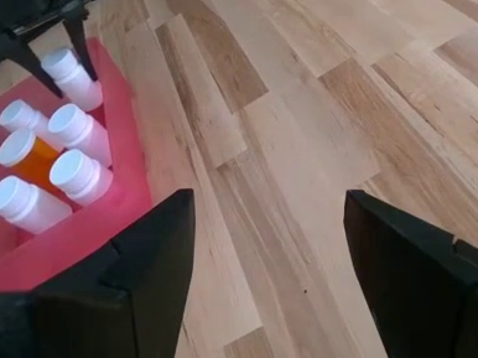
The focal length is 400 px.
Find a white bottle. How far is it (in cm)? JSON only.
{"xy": [30, 208], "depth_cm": 37.0}
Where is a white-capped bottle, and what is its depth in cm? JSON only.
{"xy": [20, 117], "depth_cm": 43.2}
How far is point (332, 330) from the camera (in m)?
0.25
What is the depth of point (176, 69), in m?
0.49
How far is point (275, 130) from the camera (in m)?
0.36
